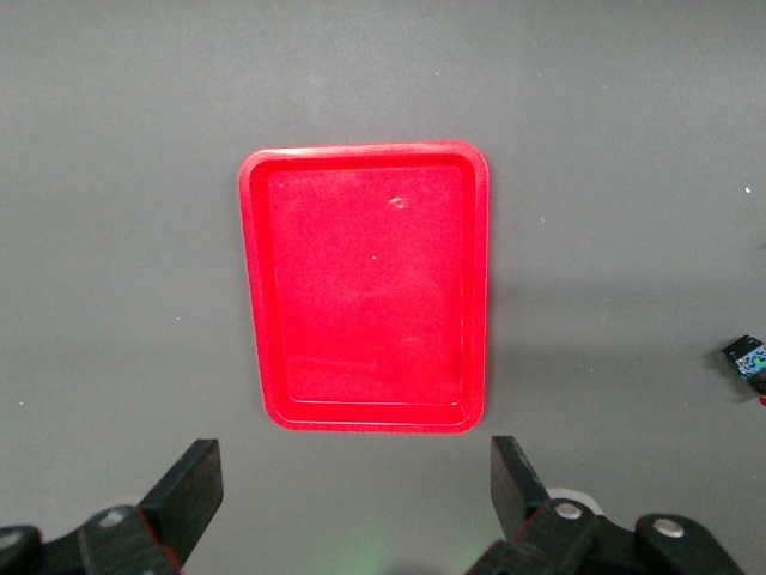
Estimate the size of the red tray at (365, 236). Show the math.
Physical span ~ 33.0 cm
Opposite edges: (363, 145), (363, 430)
Apparent span = 430 - 145 = 285 px
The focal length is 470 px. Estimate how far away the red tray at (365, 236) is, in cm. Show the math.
Distance from the camera = focal length * physical span / apparent span = 470 * 33.0 / 285 = 54.4 cm
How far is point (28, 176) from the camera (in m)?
0.548
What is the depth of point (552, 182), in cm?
49.2
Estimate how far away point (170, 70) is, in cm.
50.0
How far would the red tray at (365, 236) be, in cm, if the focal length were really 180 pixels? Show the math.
Distance from the camera = focal length * physical span / apparent span = 180 * 33.0 / 285 = 20.8 cm
